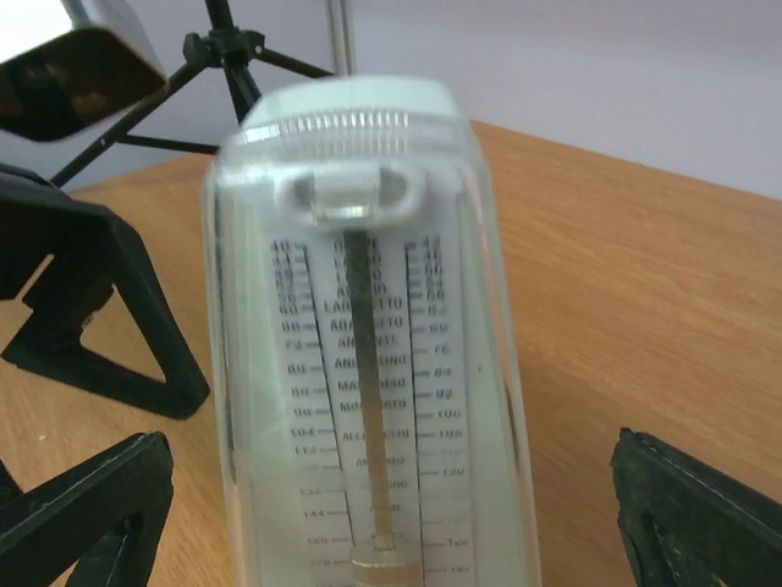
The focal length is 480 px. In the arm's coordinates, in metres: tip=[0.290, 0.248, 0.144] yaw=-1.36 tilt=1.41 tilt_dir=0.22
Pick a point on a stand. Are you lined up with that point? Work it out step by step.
Stand: at (226, 49)
Where the gripper would land, going straight down: (390, 460)
Gap right in the picture ~ -0.136 m
Gap up in the picture ~ 0.377 m
Picture right, in the arm's axes = (cos(yaw), sin(yaw)) = (cos(-1.36), sin(-1.36)) = (0.209, -0.978)
Picture up, in the arm's axes = (-sin(yaw), cos(yaw)) = (0.978, 0.209)
Move = gap right * picture right + gap up * picture up = -0.136 * (0.209, -0.978) + 0.377 * (0.978, 0.209) = (0.340, 0.212) m
New position = tip + move = (0.290, 0.248) + (0.340, 0.212) = (0.630, 0.460) m
Length of the move = sqrt(0.340**2 + 0.212**2) = 0.401 m
Lined up (within 0.02 m)? 0.401 >= 0.02, so no
